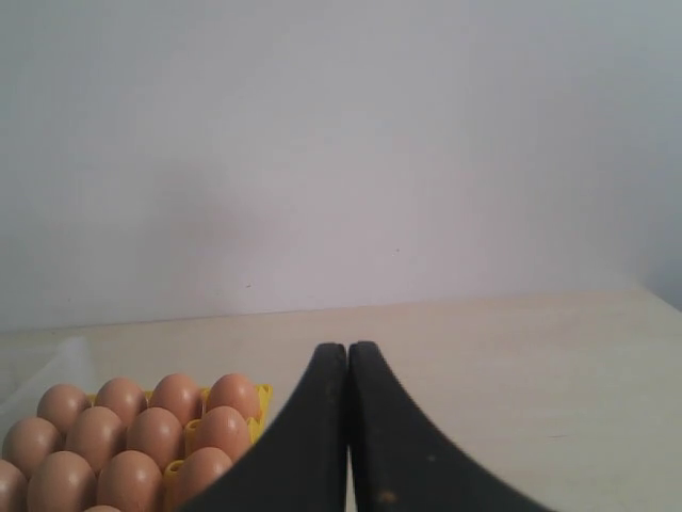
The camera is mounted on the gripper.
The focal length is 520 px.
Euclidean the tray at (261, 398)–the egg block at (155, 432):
0.100 metres.
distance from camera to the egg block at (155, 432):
0.387 metres.
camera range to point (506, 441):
0.464 metres.
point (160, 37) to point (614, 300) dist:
0.667 metres.
